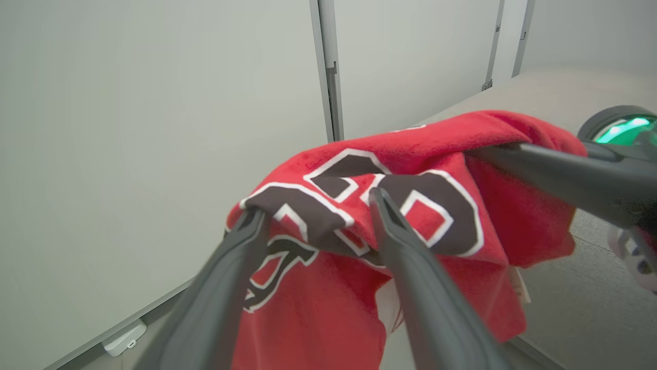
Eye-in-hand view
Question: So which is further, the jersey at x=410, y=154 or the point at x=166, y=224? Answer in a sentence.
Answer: Seen from the camera, of the jersey at x=410, y=154 and the point at x=166, y=224 the further one is the point at x=166, y=224.

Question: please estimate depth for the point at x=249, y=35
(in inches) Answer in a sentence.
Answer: The camera sees the point at x=249, y=35 at a depth of 21.7 inches.

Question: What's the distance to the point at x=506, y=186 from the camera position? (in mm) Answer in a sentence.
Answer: In this image, the depth of the point at x=506, y=186 is roughly 115 millimetres.

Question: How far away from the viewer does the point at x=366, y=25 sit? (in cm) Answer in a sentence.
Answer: Seen from the camera, the point at x=366, y=25 lies at a depth of 74.0 centimetres.

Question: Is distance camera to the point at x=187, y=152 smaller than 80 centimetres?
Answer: yes

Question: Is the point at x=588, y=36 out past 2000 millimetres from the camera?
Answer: no

